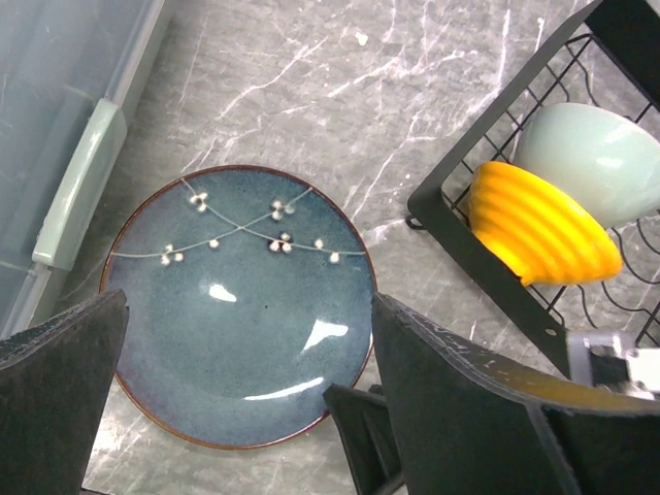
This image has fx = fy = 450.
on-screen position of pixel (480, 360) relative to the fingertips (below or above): below
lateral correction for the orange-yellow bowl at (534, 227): right
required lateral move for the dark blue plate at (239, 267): left
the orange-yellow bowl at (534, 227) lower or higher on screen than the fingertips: higher
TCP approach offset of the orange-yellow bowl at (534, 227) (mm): 128
